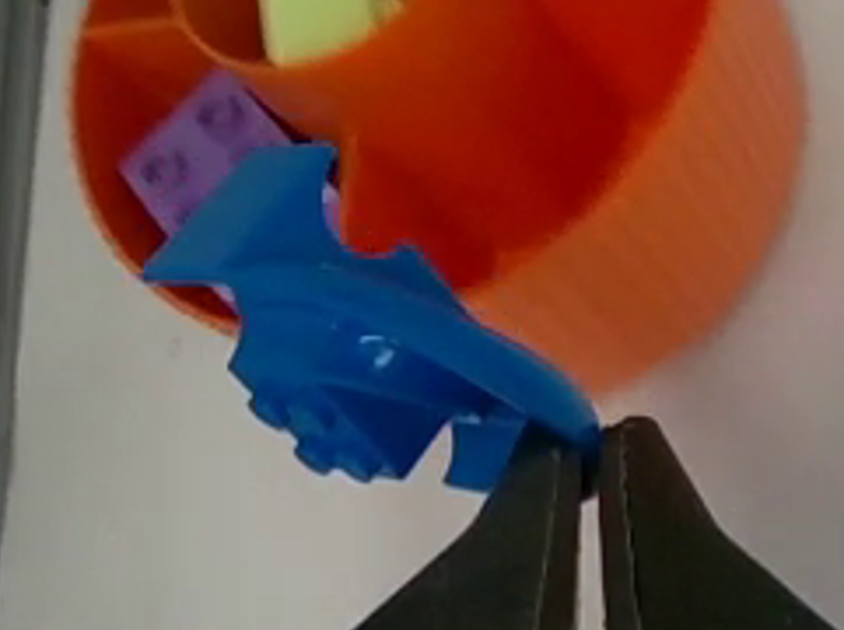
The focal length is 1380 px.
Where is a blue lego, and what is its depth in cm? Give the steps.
Pixel: (362, 355)
Edges: (296, 431), (443, 282)
Span in the image = sqrt((443 - 296)**2 + (431 - 282)**2) = 209 px
Actual span ~ 2.1 cm
Depth = focal length * actual span / span in the image = 1380 * 2.1 / 209 = 13.9 cm
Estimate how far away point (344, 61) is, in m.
0.24
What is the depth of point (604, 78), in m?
0.29
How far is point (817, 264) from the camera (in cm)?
32.4
